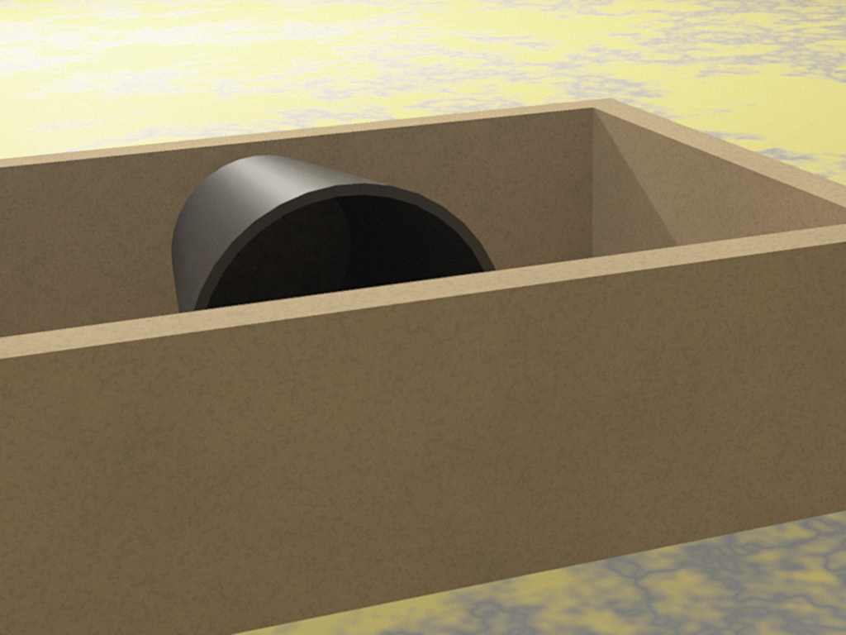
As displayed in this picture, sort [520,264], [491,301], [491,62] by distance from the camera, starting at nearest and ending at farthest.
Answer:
[491,301], [520,264], [491,62]

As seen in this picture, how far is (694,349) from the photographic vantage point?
358 mm

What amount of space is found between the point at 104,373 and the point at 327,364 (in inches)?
1.93

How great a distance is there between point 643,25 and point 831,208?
89.3cm

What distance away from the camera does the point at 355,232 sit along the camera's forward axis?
474 mm

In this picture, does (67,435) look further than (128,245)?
No

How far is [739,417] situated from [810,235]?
49 millimetres

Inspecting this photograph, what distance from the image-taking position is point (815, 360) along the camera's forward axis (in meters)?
0.37

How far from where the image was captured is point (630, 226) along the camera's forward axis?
519 millimetres

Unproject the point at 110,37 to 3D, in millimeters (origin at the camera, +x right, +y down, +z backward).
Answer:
(-277, -248, -1297)

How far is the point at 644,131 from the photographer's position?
1.637 ft

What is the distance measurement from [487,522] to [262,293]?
15.2 centimetres

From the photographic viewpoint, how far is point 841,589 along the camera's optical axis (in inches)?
13.78

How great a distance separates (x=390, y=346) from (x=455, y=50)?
86.2 cm

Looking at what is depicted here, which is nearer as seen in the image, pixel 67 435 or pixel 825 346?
pixel 67 435

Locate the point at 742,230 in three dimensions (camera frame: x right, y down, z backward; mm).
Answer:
(97, -27, -446)

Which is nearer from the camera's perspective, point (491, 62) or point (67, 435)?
point (67, 435)

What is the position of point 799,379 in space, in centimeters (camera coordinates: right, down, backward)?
(9.5, 1.6, -37.1)

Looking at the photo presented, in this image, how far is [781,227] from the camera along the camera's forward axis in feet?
1.39

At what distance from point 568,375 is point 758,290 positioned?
0.05 meters

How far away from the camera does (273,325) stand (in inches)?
12.60

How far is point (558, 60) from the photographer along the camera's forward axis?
43.21 inches

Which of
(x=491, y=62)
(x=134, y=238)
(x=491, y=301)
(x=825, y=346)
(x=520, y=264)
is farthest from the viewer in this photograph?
(x=491, y=62)
